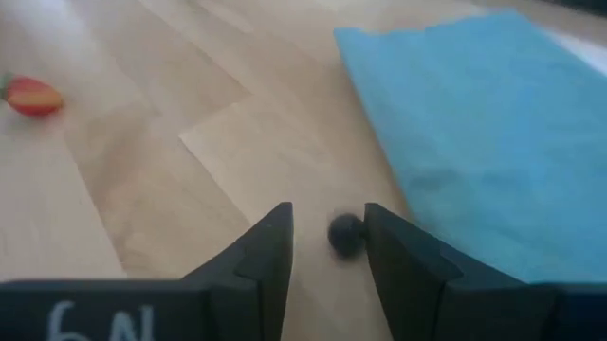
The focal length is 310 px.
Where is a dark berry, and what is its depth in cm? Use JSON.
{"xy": [345, 233], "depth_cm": 11.0}
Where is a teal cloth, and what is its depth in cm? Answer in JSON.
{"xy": [493, 133], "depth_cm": 12.5}
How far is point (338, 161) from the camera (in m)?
0.138
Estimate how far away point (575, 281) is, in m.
0.088
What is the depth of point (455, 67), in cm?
15.4
